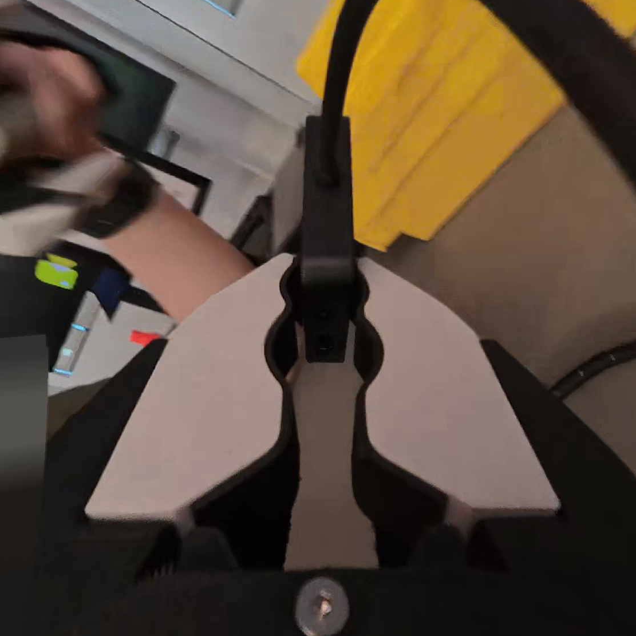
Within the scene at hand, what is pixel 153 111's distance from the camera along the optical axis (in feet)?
4.388

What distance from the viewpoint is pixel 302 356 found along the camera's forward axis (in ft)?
1.453

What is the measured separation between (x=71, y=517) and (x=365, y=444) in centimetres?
4.3

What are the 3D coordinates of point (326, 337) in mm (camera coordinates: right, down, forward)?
(3, 5, 132)

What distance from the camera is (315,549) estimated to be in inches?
13.30

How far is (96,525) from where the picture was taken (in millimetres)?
65

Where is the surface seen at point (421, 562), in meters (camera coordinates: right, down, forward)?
(0.013, 0.030, 0.059)

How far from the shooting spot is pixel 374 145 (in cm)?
26.0

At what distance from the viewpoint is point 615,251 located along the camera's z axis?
0.206 m

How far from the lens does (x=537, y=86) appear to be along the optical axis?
0.246 metres

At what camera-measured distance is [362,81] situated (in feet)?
1.292

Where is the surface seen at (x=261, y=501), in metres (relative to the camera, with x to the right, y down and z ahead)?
(-0.008, 0.028, 0.074)

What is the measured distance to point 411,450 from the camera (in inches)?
2.89
